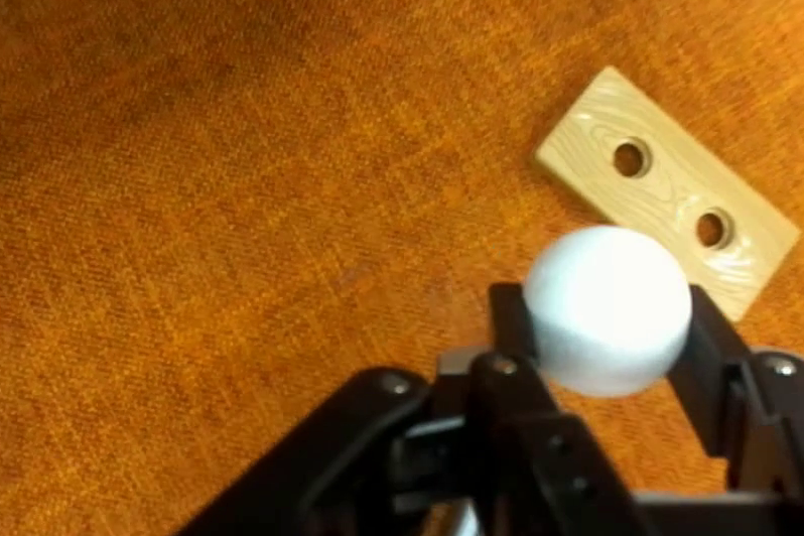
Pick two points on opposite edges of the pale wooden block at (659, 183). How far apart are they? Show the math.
Actual size ≈ 8.8 cm
Endpoints: (568, 109), (772, 276)
Size in pixels = √((772 − 568)² + (276 − 109)²) = 264 px
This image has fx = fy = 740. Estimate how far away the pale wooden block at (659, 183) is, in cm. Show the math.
Depth = focal length × actual size ÷ size in pixels = 740 × 8.8 ÷ 264 = 24.7 cm
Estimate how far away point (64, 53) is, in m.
0.235
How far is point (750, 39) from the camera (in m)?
0.268
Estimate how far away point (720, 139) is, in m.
0.262
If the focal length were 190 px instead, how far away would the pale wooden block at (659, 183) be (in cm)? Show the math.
Depth = focal length × actual size ÷ size in pixels = 190 × 8.8 ÷ 264 = 6.3 cm
